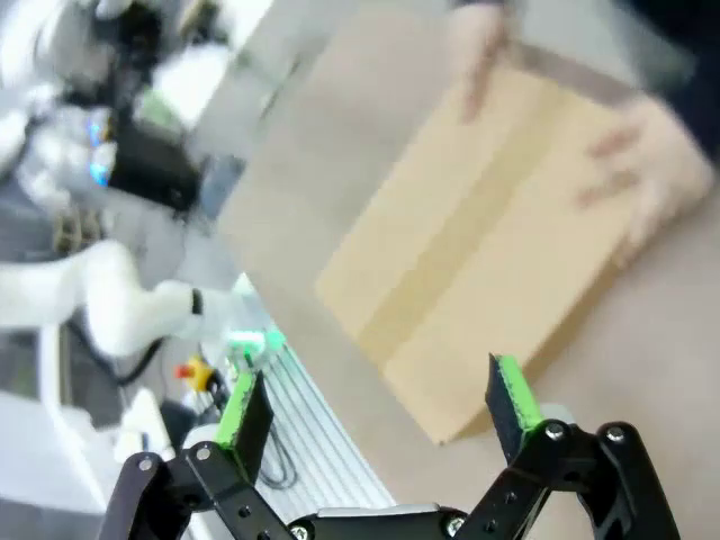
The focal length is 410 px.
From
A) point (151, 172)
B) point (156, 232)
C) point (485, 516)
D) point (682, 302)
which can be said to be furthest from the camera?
point (156, 232)

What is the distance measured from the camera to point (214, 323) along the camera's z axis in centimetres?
78.1

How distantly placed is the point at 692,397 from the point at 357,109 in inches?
25.52

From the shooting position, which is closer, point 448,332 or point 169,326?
point 448,332

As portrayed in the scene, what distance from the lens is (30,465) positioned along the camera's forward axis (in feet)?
2.038

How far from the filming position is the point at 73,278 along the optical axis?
65.1 centimetres

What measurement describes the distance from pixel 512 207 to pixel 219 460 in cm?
34.1

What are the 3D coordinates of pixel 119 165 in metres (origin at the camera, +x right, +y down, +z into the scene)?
(-1.419, -0.664, 2.058)

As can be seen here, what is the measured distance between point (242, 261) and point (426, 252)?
46.8cm

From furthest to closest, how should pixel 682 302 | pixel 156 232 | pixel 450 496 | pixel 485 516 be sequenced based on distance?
1. pixel 156 232
2. pixel 450 496
3. pixel 682 302
4. pixel 485 516

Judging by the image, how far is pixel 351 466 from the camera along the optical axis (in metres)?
0.690

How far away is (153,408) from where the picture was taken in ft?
3.127

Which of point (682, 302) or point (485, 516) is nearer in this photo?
point (485, 516)

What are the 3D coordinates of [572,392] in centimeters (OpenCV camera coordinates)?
(22.3, 12.0, 38.2)

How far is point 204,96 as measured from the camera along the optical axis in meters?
1.191

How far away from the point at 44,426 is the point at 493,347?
3.687 ft

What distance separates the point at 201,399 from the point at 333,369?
598mm

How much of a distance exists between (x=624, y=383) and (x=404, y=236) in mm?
282

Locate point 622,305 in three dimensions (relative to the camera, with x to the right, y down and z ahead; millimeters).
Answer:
(274, 28, 368)

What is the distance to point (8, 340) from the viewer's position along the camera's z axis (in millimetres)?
2439

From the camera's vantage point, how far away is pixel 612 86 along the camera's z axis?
1.316 feet

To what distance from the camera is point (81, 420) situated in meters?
0.962

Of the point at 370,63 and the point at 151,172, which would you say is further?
the point at 151,172
